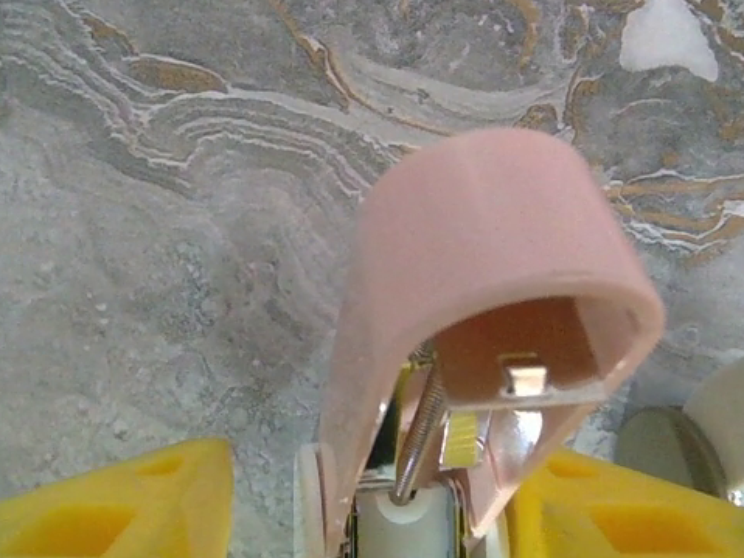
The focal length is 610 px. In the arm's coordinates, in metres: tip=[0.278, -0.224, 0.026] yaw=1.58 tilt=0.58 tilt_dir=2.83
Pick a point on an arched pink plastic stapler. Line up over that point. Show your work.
Arched pink plastic stapler: at (482, 305)
Where the gripper would land: (362, 472)
Error right in the image ≈ -0.002 m
Error up in the image ≈ 0.025 m
Image right, in the arm's axes = (cos(yaw), sin(yaw)) = (cos(1.58), sin(1.58)) = (-0.009, 1.000)
Image up, in the arm's axes = (-sin(yaw), cos(yaw)) = (-1.000, -0.009)
Move = error right · image right + error up · image up = -0.002 · (-0.009, 1.000) + 0.025 · (-1.000, -0.009) = (-0.025, -0.002) m
New position = tip + move = (0.278, -0.224) + (-0.025, -0.002) = (0.253, -0.226) m
Length of the move = √((-0.025)² + (-0.002)²) = 0.025 m
Already lined up (within 0.02 m)? 0.025 ≥ 0.02, so no
